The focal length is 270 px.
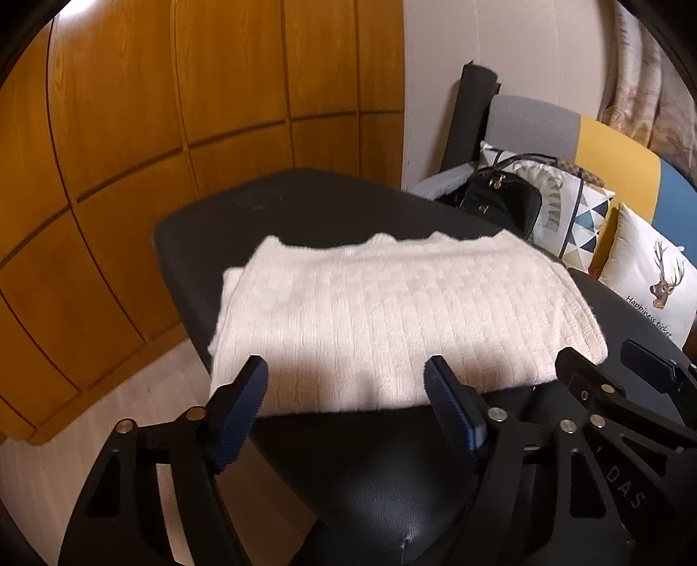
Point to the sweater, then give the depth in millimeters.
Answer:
(392, 322), 265 millimeters

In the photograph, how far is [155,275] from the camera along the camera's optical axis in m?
0.692

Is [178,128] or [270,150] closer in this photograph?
[178,128]

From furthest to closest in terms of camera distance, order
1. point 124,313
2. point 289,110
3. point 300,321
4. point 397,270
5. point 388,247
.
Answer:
point 289,110 > point 124,313 > point 388,247 > point 397,270 > point 300,321

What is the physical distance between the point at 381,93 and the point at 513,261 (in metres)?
1.147

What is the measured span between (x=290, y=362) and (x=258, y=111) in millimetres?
808

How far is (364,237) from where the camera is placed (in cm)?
42.9

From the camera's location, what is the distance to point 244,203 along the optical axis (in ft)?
1.958

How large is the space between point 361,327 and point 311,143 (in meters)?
0.887

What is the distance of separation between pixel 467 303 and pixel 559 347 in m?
0.128

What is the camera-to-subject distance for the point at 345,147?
1.044m

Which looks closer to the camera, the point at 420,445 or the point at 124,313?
the point at 420,445

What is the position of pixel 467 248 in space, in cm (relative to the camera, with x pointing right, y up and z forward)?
(18.2, 6.4, 36.2)

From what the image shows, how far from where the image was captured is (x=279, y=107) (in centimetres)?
72.4

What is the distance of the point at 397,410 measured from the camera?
0.715ft

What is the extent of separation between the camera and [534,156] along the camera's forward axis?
684 mm

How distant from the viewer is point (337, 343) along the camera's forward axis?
9.95 inches

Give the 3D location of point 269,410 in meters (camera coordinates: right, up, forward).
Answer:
(-0.064, -0.104, 0.212)
